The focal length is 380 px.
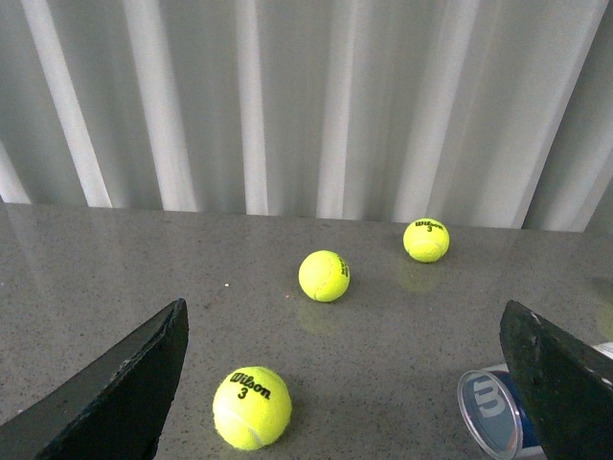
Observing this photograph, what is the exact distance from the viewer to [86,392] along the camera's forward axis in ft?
0.216

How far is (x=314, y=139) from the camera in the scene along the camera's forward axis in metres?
0.649

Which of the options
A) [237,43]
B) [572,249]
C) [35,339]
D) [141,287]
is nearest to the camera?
[35,339]

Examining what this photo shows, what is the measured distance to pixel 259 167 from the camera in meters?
0.659

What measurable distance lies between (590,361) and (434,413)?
1.136 ft

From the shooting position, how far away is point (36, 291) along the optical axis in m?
0.498

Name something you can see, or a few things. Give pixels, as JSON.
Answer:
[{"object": "tennis can", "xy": [490, 415]}]

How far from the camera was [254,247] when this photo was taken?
61.6cm

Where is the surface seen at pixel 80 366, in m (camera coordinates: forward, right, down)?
(0.401, -0.238, 0.138)

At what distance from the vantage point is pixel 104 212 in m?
0.689

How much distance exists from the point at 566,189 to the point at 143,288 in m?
0.718

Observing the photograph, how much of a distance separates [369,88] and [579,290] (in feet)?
1.444

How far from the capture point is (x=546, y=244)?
0.682 m

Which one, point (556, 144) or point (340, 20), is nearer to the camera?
point (340, 20)

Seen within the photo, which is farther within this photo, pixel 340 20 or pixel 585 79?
pixel 585 79

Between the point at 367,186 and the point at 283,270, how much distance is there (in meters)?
0.237

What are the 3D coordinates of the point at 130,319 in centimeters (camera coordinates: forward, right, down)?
(46.3, -21.3, 10.2)

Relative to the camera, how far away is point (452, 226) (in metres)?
0.721
